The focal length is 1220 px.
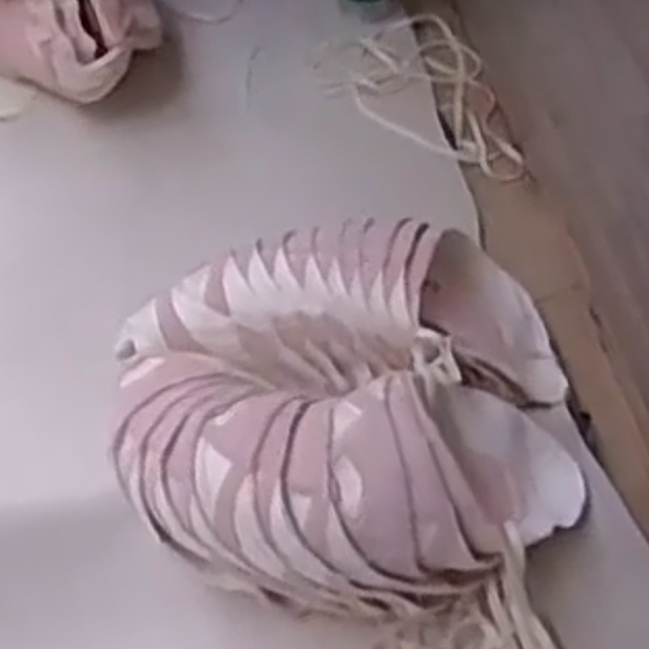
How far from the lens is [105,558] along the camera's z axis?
3.358 ft

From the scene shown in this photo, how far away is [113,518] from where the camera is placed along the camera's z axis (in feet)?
3.395

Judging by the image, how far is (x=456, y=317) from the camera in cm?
109.4

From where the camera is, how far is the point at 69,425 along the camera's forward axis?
3.636 ft

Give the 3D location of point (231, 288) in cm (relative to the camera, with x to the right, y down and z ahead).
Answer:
(-7.9, -3.1, 104.5)

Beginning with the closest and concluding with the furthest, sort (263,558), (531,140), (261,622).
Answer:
(263,558) → (261,622) → (531,140)

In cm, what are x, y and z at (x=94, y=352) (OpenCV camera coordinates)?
(-22.8, 2.8, 122.8)

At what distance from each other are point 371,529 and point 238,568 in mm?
119

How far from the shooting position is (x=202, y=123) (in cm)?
142.4

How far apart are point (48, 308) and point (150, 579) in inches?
14.36

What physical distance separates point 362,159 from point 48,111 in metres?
0.386

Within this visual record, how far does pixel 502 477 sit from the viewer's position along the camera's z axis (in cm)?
100.6

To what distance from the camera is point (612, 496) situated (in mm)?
1020

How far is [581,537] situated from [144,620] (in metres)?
0.364

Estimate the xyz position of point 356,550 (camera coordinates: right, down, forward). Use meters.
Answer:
(0.023, 0.161, 0.876)

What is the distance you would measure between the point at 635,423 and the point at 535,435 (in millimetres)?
125

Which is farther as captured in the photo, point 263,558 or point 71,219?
point 71,219

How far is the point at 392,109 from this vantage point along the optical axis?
54.39 inches

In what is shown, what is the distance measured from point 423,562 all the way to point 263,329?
246 mm

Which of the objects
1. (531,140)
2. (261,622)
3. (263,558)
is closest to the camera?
(263,558)

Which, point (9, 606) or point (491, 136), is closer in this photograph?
point (9, 606)

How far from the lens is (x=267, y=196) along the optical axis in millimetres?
1344

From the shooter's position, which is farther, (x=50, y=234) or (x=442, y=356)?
(x=50, y=234)
